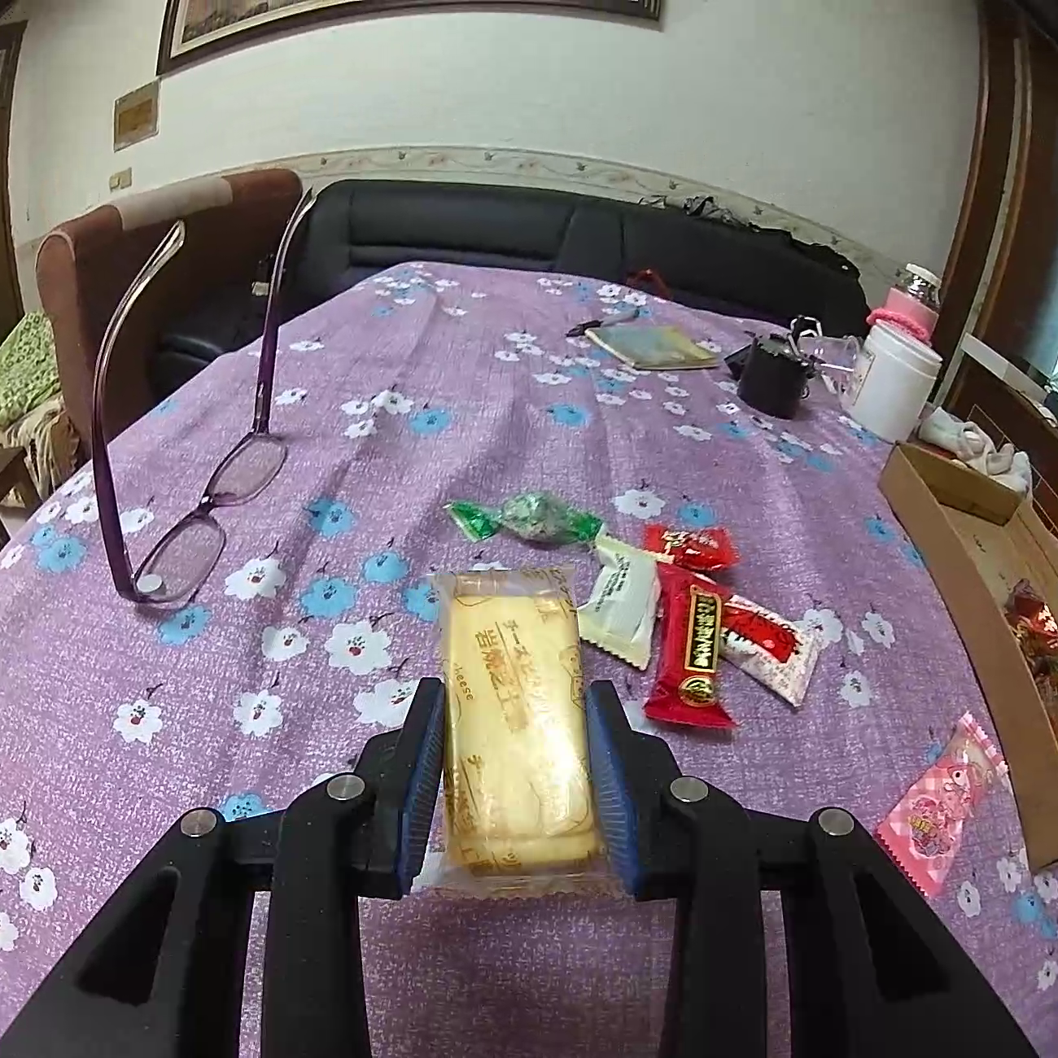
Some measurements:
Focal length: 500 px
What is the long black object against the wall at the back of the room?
It is a black sofa.

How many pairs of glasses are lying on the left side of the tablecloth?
One pair

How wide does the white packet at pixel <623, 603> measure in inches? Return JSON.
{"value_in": 1.0}

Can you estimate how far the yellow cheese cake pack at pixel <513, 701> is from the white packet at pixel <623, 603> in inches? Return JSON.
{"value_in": 3.2}

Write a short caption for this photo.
Gripper holding a wrapped snack over a floral tablecloth

